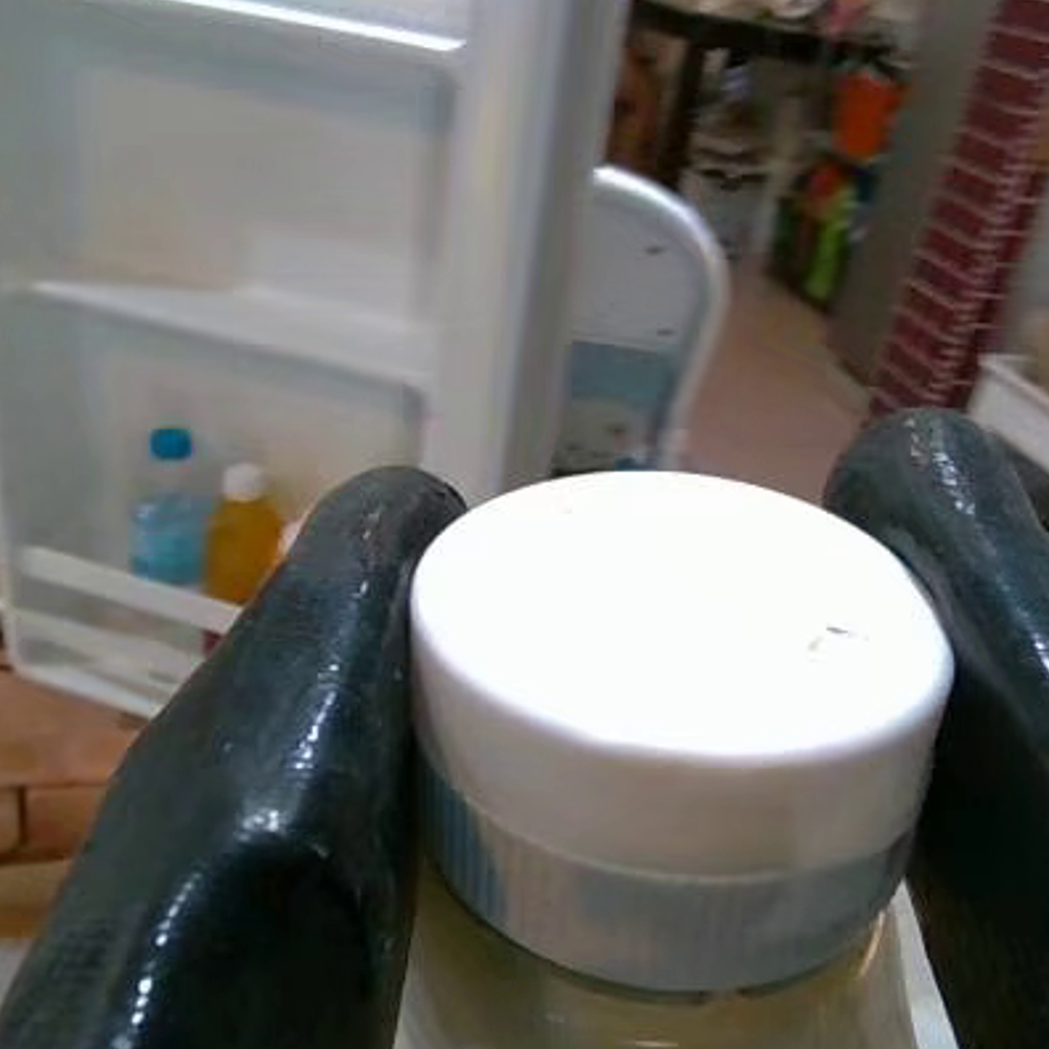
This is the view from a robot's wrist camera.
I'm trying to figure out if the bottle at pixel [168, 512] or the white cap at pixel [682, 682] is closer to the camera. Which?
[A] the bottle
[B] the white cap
B
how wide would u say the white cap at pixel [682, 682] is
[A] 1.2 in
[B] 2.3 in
A
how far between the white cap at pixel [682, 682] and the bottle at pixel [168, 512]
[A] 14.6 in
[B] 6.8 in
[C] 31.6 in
C
